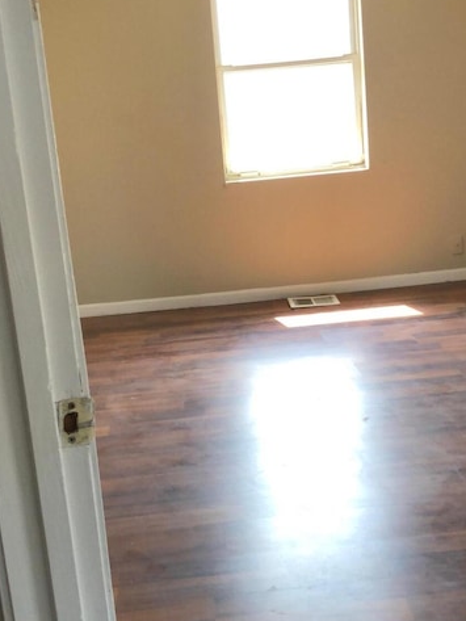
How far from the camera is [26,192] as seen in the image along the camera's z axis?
842 mm

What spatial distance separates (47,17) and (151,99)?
81cm

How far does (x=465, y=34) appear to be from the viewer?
555 cm

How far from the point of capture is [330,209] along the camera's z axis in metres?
5.72

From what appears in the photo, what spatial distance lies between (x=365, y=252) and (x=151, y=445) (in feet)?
9.51

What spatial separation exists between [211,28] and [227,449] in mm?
3238

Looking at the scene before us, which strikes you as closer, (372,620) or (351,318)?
(372,620)

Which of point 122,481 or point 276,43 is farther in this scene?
point 276,43

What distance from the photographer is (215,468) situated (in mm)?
3077

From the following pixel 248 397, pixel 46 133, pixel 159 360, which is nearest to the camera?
pixel 46 133

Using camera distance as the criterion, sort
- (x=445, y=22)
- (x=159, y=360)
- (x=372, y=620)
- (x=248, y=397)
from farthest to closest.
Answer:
(x=445, y=22) → (x=159, y=360) → (x=248, y=397) → (x=372, y=620)

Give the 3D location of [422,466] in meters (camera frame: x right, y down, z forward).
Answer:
(0.68, 0.56, 2.92)

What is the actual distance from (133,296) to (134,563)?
350cm

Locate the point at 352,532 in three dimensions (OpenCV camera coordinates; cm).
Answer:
(37, 68, 251)

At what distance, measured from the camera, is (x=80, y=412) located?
91cm

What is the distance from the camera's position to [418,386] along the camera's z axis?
3.77 meters

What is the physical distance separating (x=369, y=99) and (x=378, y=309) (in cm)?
144

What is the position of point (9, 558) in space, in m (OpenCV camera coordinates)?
(-0.25, 0.28, 0.92)

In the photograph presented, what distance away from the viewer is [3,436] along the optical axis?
2.90ft

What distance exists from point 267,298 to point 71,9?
7.40ft

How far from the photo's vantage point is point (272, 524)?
2.61 m

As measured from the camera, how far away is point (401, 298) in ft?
18.0
